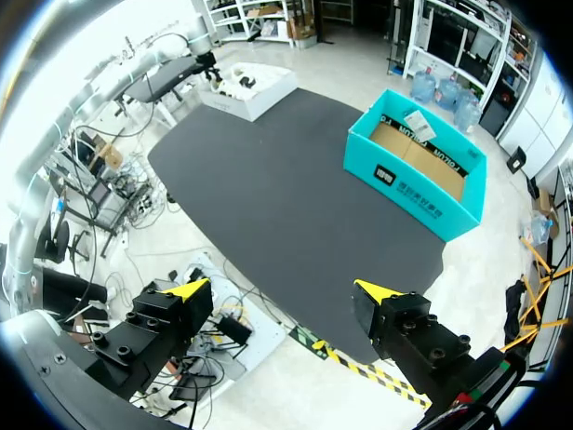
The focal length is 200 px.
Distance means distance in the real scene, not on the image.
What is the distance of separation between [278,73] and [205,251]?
1.241 metres

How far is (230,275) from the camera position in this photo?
1.224m

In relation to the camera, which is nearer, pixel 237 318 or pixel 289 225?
pixel 289 225

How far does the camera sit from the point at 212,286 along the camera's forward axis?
112.1 centimetres

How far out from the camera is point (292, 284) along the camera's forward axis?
46.5cm

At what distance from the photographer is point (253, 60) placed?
8.393 feet

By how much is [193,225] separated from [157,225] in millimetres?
416

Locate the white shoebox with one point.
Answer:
(259, 87)

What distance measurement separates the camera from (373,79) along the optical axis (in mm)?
1943

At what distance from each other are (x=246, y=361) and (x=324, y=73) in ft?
10.127

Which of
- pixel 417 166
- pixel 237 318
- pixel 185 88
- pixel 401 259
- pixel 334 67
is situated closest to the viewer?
pixel 401 259

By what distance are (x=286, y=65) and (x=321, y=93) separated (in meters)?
1.021

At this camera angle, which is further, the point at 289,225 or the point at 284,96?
the point at 284,96

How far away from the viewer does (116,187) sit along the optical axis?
151.0 centimetres

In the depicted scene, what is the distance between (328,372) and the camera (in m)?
0.929

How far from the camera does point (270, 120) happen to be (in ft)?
2.267

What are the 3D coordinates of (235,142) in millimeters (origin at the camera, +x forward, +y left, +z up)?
(669, 184, 263)

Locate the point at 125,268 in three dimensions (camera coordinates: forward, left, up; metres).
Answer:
(1.381, 1.561, -0.523)
